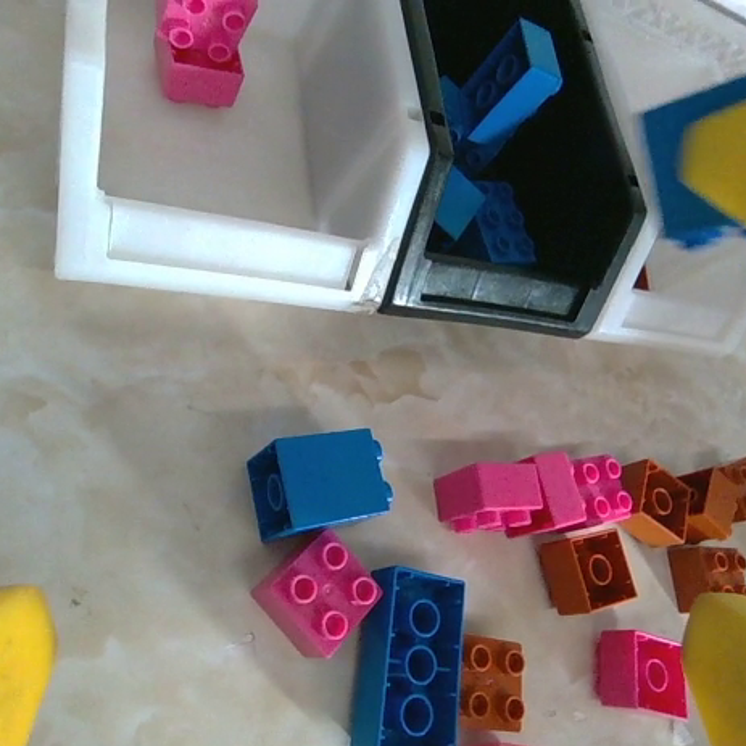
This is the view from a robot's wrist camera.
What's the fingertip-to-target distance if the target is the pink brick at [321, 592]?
Distance is 129 mm.
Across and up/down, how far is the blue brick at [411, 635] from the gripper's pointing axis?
It's 16 mm to the right and 106 mm down in the gripper's frame.
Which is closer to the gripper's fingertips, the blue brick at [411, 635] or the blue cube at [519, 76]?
Closer one's the blue brick.
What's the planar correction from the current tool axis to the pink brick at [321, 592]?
To line the gripper up with the pink brick at [321, 592] in its own frame, it should move 16 mm to the left and 85 mm down.
